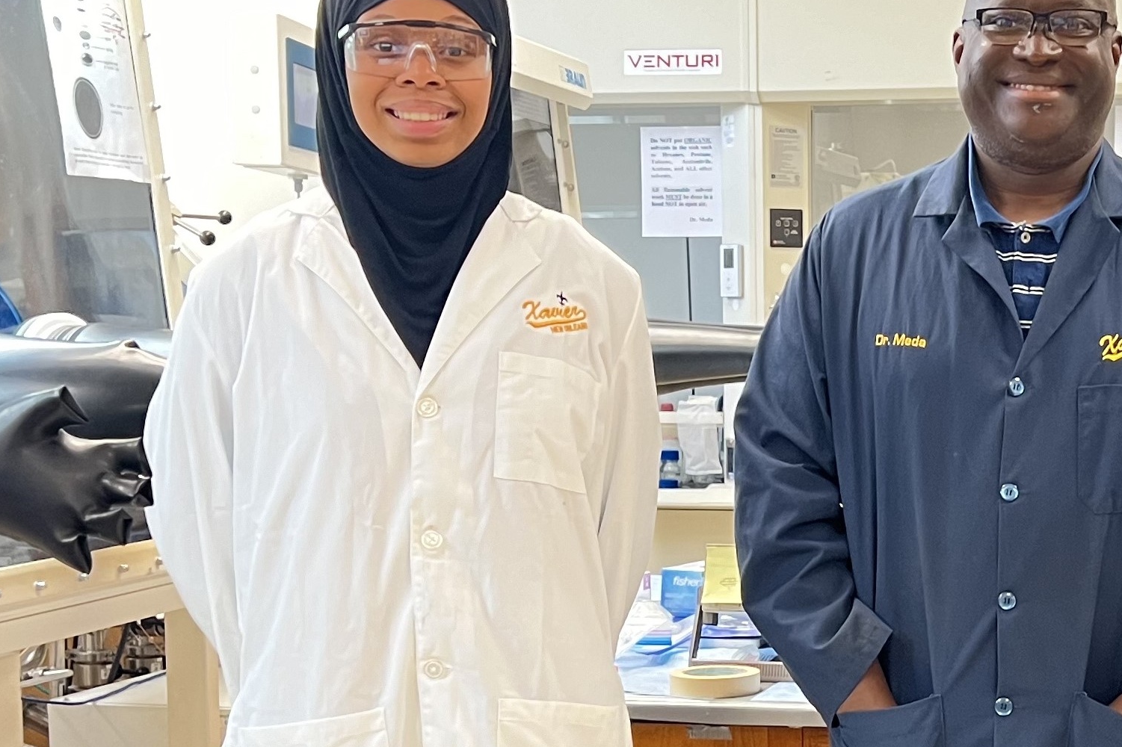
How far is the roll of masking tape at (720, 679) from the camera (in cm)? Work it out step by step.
Edges: (669, 682), (760, 682)
Actual span: about 13.0 cm
Span in the image = 760 - 669 = 91 px
Focal length: about 1540 px
Distance from the camera = focal length * actual span / span in the image = 1540 * 13.0 / 91 = 220.0 cm
